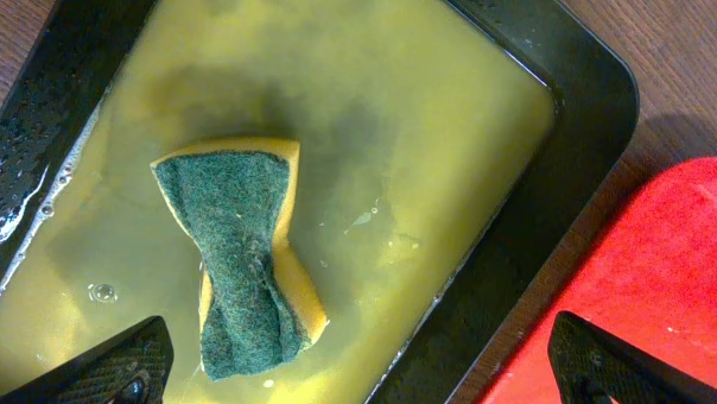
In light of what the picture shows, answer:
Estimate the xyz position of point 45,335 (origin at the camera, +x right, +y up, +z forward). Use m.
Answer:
(-0.136, -0.058, 0.169)

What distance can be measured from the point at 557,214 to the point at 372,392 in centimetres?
13.1

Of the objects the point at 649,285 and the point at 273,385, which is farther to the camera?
the point at 649,285

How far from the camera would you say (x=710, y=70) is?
199 mm

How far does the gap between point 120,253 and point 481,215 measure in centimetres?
16.7

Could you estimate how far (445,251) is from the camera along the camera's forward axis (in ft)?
0.636

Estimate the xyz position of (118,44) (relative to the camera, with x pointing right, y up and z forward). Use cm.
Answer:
(-8.9, 5.8, 14.3)

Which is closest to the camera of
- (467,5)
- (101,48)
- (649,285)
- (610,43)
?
(101,48)

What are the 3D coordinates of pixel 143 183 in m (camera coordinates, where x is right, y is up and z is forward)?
(-0.090, 0.008, 0.162)

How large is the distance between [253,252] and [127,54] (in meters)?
0.092

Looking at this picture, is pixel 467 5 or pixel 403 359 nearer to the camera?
pixel 467 5

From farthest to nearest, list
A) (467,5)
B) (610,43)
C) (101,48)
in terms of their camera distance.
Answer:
(610,43), (467,5), (101,48)

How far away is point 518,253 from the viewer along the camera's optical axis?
0.171m

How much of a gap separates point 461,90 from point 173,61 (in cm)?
12.3

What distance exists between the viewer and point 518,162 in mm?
190

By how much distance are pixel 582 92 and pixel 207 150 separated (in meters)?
0.159

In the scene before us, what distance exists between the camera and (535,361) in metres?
0.220

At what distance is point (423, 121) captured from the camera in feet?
0.580

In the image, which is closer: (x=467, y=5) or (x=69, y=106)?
(x=69, y=106)

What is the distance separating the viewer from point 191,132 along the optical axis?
0.161 meters

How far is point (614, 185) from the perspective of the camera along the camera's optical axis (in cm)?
20.4

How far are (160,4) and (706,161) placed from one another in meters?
0.269

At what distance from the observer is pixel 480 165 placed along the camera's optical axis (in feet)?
0.612
